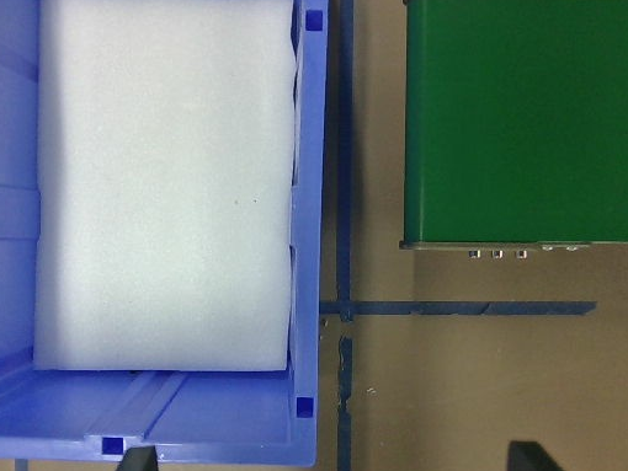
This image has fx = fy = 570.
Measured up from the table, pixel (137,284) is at 35 millimetres.
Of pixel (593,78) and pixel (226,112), pixel (593,78) is higher.
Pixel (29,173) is 44 millimetres above the table.
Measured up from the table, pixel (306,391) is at 135 millimetres.
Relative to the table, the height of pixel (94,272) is 35 millimetres.
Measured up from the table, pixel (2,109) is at 74 millimetres.
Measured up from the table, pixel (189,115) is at 32 millimetres.
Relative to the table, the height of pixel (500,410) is 0 millimetres.
